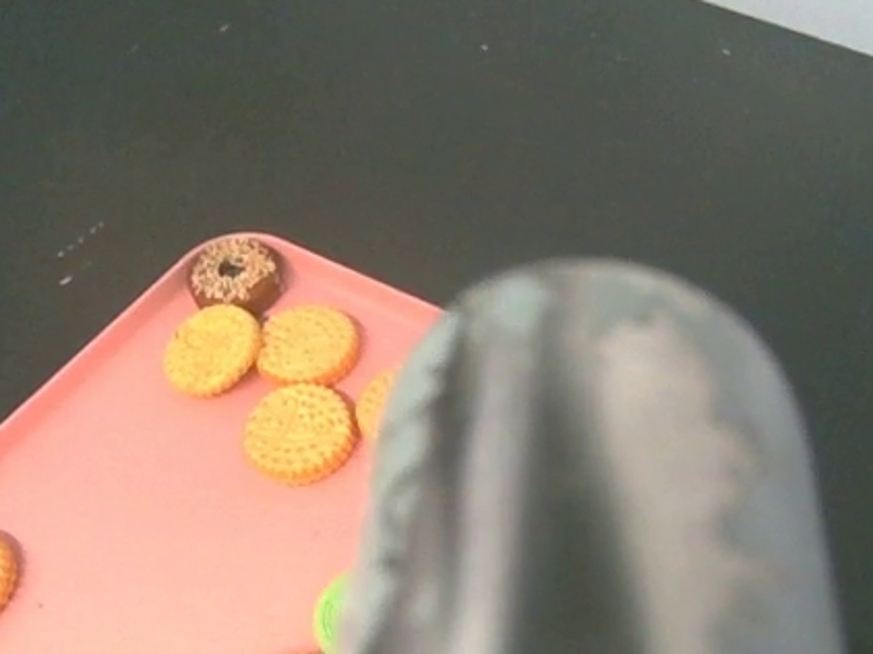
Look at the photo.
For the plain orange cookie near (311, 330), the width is 0.04 metres.
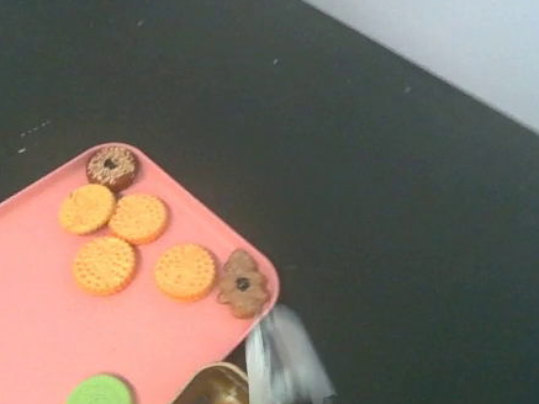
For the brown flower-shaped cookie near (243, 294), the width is 0.04 metres.
